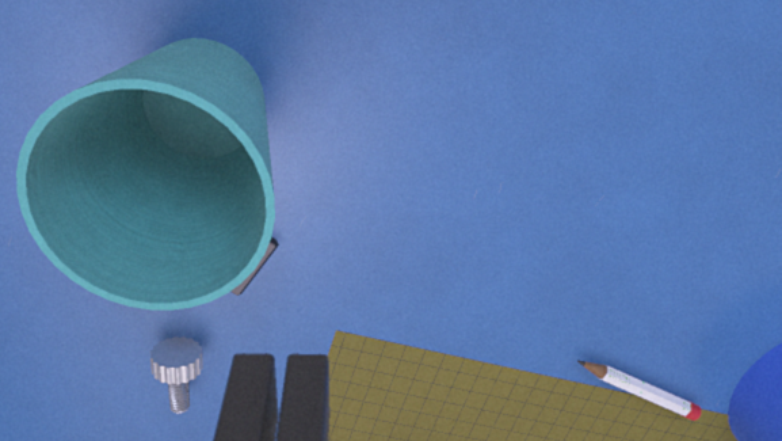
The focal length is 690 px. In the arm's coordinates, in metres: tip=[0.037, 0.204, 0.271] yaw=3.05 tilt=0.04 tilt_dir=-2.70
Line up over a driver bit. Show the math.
Driver bit: at (248, 281)
Going straight down, the gripper lands at: (312, 68)
Error right in the picture ≈ -0.037 m
Error up in the picture ≈ -0.114 m
Picture right, in the arm's axes = (cos(yaw), sin(yaw)) = (cos(3.05), sin(3.05)) = (-0.996, 0.091)
Picture up, in the arm's axes = (-sin(yaw), cos(yaw)) = (-0.091, -0.996)
Move = error right × picture right + error up × picture up = -0.037 × (-0.996, 0.091) + (-0.114) × (-0.091, -0.996) = (0.047, 0.110) m
Target = tip + move = (0.037, 0.204) + (0.047, 0.110) = (0.084, 0.314) m
Length of the move = √(0.047² + 0.110²) = 0.120 m
Lined up before moving (within 0.02 m)? 0.120 ≥ 0.02, so no
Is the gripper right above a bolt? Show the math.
Bolt: at (176, 368)
Going straight down, the gripper lands at: (312, 68)
Error right in the picture ≈ -0.077 m
Error up in the picture ≈ -0.156 m
Picture right, in the arm's axes = (cos(yaw), sin(yaw)) = (cos(3.05), sin(3.05)) = (-0.996, 0.091)
Picture up, in the arm's axes = (-sin(yaw), cos(yaw)) = (-0.091, -0.996)
Move = error right × picture right + error up × picture up = -0.077 × (-0.996, 0.091) + (-0.156) × (-0.091, -0.996) = (0.091, 0.148) m
Target = tip + move = (0.037, 0.204) + (0.091, 0.148) = (0.128, 0.352) m
Length of the move = √(0.091² + 0.148²) = 0.174 m
Lined up (within 0.02 m)? 0.174 ≥ 0.02, so no
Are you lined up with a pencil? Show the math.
Pencil: at (644, 390)
Going straight down, the gripper lands at: (312, 68)
Error right in the picture ≈ 0.195 m
Error up in the picture ≈ -0.192 m
Picture right, in the arm's axes = (cos(yaw), sin(yaw)) = (cos(3.05), sin(3.05)) = (-0.996, 0.091)
Picture up, in the arm's axes = (-sin(yaw), cos(yaw)) = (-0.091, -0.996)
Move = error right × picture right + error up × picture up = 0.195 × (-0.996, 0.091) + (-0.192) × (-0.091, -0.996) = (-0.177, 0.209) m
Target = tip + move = (0.037, 0.204) + (-0.177, 0.209) = (-0.140, 0.413) m
Length of the move = √((-0.177)² + 0.209²) = 0.274 m
Lined up (within 0.02 m)? 0.274 ≥ 0.02, so no
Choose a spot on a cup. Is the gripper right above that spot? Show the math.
Cup: at (155, 178)
Going straight down, the gripper lands at: (312, 68)
Error right in the picture ≈ -0.072 m
Error up in the picture ≈ -0.041 m
Picture right, in the arm's axes = (cos(yaw), sin(yaw)) = (cos(3.05), sin(3.05)) = (-0.996, 0.091)
Picture up, in the arm's axes = (-sin(yaw), cos(yaw)) = (-0.091, -0.996)
Move = error right × picture right + error up × picture up = -0.072 × (-0.996, 0.091) + (-0.041) × (-0.091, -0.996) = (0.075, 0.034) m
Target = tip + move = (0.037, 0.204) + (0.075, 0.034) = (0.112, 0.238) m
Length of the move = √(0.075² + 0.034²) = 0.082 m
Lined up (within 0.02 m)? 0.082 ≥ 0.02, so no
